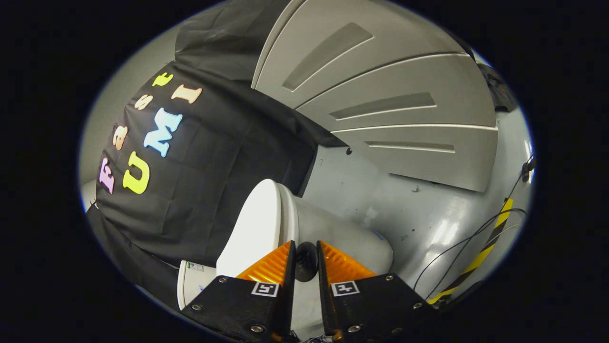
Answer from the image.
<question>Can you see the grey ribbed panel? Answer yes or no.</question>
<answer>yes</answer>
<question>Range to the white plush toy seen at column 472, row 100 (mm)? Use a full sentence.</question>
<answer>No white plush toy in view, so I can't say.</answer>
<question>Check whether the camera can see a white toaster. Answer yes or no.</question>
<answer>no</answer>
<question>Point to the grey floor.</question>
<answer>column 418, row 209</answer>
